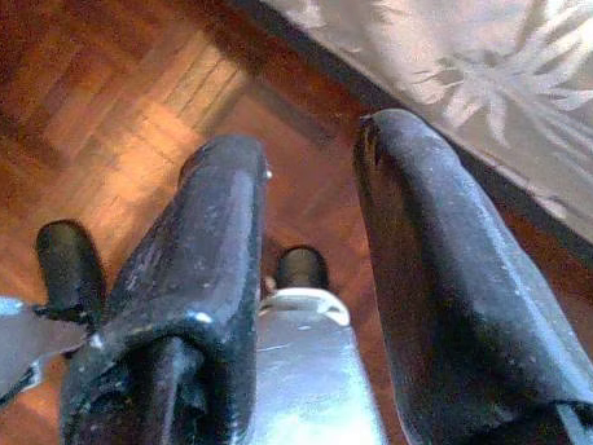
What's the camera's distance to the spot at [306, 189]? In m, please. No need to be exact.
It's 0.66 m away.
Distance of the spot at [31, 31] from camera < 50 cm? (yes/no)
No.
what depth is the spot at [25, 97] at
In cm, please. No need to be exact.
64 cm from the camera.
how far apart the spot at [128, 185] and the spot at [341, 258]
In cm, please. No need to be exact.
29 cm
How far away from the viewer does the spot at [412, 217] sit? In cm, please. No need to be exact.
The depth is 7 cm.
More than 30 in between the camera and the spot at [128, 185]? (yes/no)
No.
